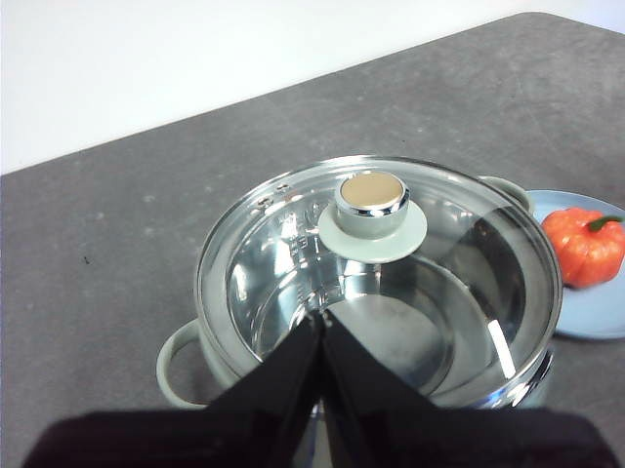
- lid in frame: Yes
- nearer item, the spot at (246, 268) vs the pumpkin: The spot at (246, 268)
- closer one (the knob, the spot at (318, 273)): The knob
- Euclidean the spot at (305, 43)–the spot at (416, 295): 0.579m
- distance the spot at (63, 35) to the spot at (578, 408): 0.743m
